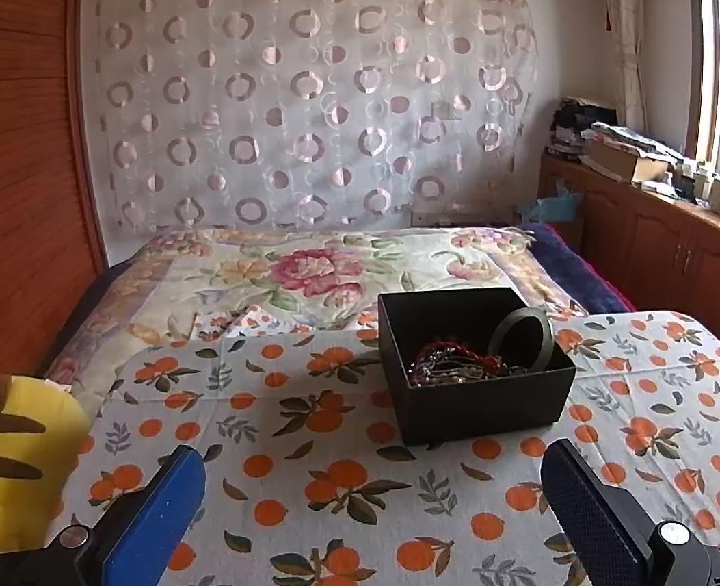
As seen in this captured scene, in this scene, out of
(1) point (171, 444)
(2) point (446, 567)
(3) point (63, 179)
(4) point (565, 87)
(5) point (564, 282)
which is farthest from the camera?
(4) point (565, 87)

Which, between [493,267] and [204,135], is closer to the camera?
[493,267]

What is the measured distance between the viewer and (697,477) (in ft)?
0.73

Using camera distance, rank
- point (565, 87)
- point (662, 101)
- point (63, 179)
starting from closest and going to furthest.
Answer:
point (63, 179)
point (662, 101)
point (565, 87)

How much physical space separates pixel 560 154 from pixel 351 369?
7.161ft

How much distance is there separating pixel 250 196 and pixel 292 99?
54.0 centimetres

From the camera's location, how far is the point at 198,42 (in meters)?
1.68

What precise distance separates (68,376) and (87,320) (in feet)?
0.80

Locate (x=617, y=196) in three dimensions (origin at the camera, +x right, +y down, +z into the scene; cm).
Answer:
(113.5, -45.4, 158.4)

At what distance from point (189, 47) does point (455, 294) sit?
2.01 metres

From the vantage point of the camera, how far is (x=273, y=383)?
0.35 metres

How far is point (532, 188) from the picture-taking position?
221.1 centimetres

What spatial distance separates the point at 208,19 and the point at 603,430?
219.4 cm

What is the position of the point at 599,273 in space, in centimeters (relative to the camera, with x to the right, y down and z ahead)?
(111.8, -11.0, 174.7)

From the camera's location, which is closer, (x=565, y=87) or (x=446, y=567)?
(x=446, y=567)

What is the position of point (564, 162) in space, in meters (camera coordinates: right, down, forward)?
(1.063, -0.706, 1.956)

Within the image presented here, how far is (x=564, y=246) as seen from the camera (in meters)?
1.35

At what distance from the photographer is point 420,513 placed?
23.3 centimetres

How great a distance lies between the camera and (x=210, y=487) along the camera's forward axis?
0.25m

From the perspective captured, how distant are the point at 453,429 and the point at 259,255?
112.7 centimetres

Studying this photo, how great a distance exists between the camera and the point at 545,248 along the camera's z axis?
134.6 centimetres

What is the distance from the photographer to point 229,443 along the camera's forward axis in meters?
0.29

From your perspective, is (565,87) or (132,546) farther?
(565,87)
